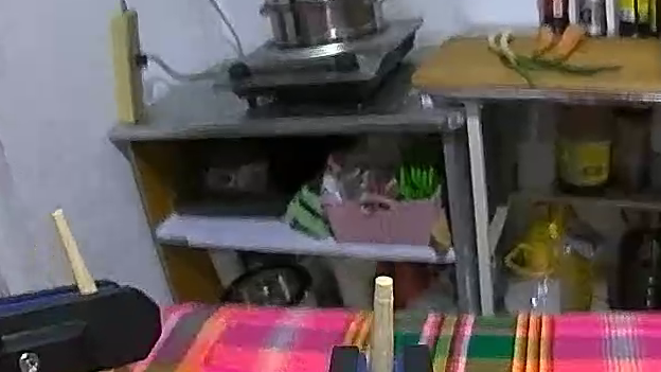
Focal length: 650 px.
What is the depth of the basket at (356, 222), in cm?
125.8
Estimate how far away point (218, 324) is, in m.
0.579
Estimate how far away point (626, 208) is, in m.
1.333
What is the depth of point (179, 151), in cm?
142.0
